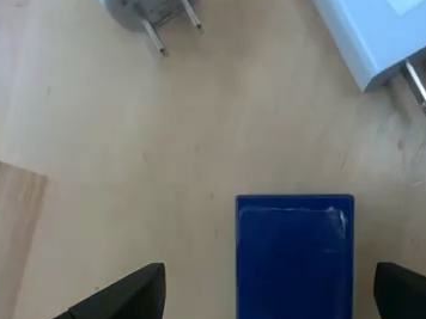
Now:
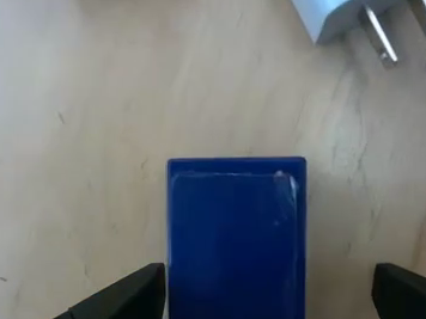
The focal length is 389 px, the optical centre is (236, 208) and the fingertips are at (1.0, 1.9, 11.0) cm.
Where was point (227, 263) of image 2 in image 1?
[284, 282]
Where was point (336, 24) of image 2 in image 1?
[381, 79]
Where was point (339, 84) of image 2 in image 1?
[383, 125]
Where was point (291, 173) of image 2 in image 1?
[341, 209]
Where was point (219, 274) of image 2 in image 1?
[277, 291]
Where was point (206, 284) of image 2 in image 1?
[265, 300]
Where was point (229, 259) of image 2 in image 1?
[286, 280]
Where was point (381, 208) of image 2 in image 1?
[420, 234]
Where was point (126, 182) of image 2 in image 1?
[199, 210]
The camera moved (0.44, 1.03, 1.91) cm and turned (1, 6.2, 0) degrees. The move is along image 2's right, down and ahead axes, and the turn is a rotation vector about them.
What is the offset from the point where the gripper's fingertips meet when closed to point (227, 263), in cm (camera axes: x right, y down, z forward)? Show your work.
Same point in image 1: (284, 282)
Lens distortion: small
With the camera's turn undone = (284, 282) rotated by (-1, -6.2, 0) degrees = (242, 288)
Shift in y = 288 - 263 = 25 px
Pixels from centre = 288 - 208 = 80 px
Depth = (focal length * move down - pixels from centre * move ahead) / shift = (389 * 1.03 - 80 * 1.91) / 25 = (400.67 - 152.8) / 25 = 247.87 / 25 = 9.9 cm
Right of the camera = (x - centre x) * depth / focal length = (227 - 236) * 9.9 / 389 = -0.2 cm
Down from the camera = (y - centre y) * depth / focal length = (263 - 208) * 9.9 / 389 = 1.4 cm
Offset = (right, down, depth) - fingertips = (-0.2, 1.4, 9.9) - (1.0, 1.9, 11.0) = (-1.2, -0.5, -1.1) cm
Between the fingers? yes
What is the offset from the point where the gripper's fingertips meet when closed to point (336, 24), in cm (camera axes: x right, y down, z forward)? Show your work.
Same point in image 1: (381, 79)
Lens distortion: small
With the camera's turn undone = (381, 79) rotated by (-1, -6.2, 0) degrees = (334, 91)
Shift in y = 91 - 24 = 67 px
Pixels from centre = 91 - 208 = -117 px
Depth = (focal length * move down - pixels from centre * move ahead) / shift = (389 * 1.03 - (-117) * 1.91) / 67 = (400.67 - (-223.47)) / 67 = 624.14 / 67 = 9.3 cm
Right of the camera = (x - centre x) * depth / focal length = (336 - 236) * 9.3 / 389 = 2.4 cm
Down from the camera = (y - centre y) * depth / focal length = (24 - 208) * 9.3 / 389 = -4.4 cm
Offset = (right, down, depth) - fingertips = (2.4, -4.4, 9.3) - (1.0, 1.9, 11.0) = (1.4, -6.3, -1.7) cm
Between the fingers? no
